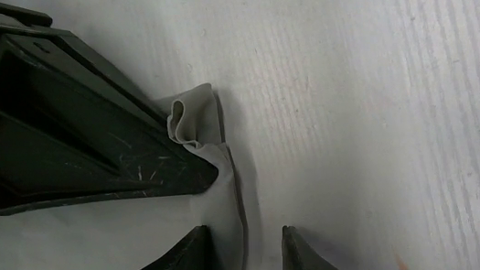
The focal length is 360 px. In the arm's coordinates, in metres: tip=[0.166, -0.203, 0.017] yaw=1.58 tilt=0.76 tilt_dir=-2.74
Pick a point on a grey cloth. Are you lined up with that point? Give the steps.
Grey cloth: at (42, 260)
Going straight down, the gripper lands at: (254, 224)
Error right in the picture ≈ -0.124 m
Error up in the picture ≈ -0.033 m
Picture right, in the arm's axes = (cos(yaw), sin(yaw)) = (cos(1.58), sin(1.58)) = (-0.009, 1.000)
Picture up, in the arm's axes = (-sin(yaw), cos(yaw)) = (-1.000, -0.009)
Move = error right × picture right + error up × picture up = -0.124 × (-0.009, 1.000) + (-0.033) × (-1.000, -0.009) = (0.034, -0.124) m
Goal = tip + move = (0.166, -0.203) + (0.034, -0.124) = (0.200, -0.327) m
Length of the move = √(0.034² + (-0.124)²) = 0.129 m
Lined up (within 0.02 m)? 0.129 ≥ 0.02, so no
